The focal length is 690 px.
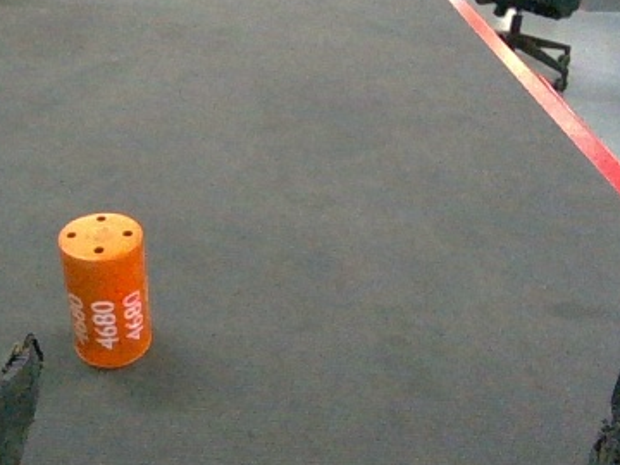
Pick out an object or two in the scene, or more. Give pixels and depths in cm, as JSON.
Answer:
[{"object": "orange cap", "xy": [107, 290], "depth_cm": 36.4}]

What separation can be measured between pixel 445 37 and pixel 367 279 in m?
0.622

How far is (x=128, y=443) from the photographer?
356mm

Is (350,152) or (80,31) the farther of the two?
(80,31)

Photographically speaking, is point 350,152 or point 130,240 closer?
point 130,240

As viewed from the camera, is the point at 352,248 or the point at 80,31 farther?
the point at 80,31

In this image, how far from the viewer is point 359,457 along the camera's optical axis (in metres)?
0.366

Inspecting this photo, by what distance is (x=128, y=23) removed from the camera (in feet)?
3.209

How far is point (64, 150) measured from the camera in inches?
24.74

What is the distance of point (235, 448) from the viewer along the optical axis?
0.361 meters

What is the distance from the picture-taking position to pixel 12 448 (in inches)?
3.57

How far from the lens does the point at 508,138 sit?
72.9 cm

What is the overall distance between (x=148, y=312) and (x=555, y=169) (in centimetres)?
41.9

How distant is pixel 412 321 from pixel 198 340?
139 mm

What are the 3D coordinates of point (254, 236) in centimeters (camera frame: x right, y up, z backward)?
(-4.3, -0.3, -52.9)

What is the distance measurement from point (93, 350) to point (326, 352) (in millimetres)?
139

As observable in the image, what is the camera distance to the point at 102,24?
96.3 cm

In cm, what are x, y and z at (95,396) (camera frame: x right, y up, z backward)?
(-12.0, -9.2, -37.9)
